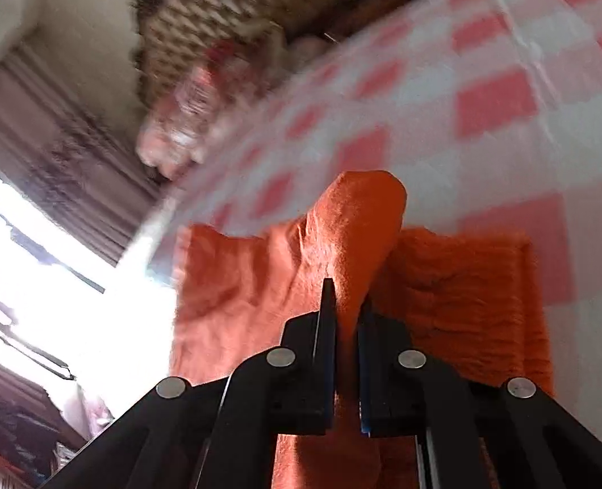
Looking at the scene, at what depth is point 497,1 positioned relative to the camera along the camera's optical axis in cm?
23.6

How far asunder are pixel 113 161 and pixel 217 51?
193.4 centimetres

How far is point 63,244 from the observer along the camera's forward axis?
253.6 cm

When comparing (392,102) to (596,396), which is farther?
(392,102)

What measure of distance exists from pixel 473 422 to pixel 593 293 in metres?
0.089

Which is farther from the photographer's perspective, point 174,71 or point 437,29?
point 174,71

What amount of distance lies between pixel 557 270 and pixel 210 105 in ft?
4.740

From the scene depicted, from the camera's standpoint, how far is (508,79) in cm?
18.4

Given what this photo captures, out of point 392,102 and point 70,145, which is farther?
point 70,145

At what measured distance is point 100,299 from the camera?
285.2 cm

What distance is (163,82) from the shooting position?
2.215m

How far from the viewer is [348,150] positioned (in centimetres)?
28.9

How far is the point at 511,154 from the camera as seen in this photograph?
6.24 inches

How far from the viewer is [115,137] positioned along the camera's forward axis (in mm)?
2685

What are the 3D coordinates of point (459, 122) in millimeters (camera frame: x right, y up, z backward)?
(103, 79, -202)

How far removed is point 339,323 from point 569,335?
0.089 metres

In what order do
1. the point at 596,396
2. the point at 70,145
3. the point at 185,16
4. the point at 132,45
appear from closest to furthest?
the point at 596,396
the point at 185,16
the point at 132,45
the point at 70,145

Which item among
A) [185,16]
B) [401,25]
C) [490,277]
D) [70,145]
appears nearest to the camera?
[490,277]

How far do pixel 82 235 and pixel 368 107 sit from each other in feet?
9.526

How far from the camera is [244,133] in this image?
0.592 m

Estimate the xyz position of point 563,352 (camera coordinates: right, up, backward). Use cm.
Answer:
(9.5, -4.4, -9.9)

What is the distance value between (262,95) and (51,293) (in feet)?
8.760

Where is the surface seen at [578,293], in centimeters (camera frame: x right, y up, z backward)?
(10.5, -2.3, -10.3)
